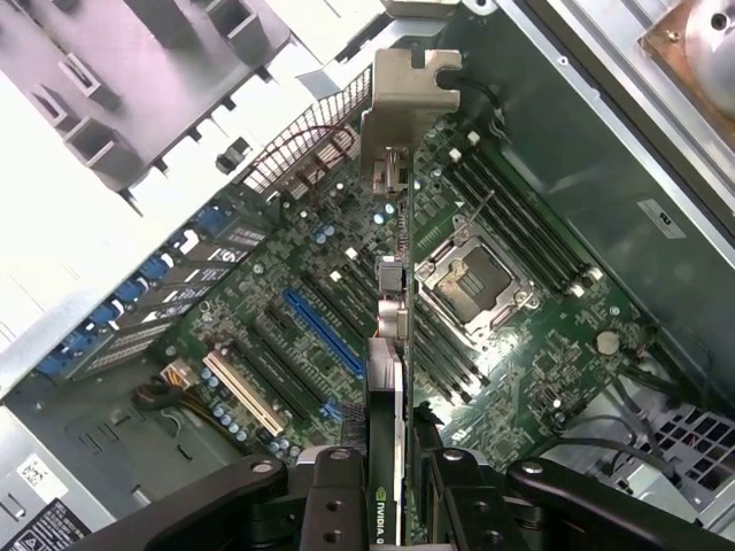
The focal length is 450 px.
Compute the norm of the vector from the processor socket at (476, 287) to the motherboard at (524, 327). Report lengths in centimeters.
5.3 cm

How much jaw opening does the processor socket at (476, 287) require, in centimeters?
7.5 cm

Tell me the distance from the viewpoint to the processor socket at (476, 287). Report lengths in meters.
0.373 m

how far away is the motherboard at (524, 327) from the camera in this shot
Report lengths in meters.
0.376 m

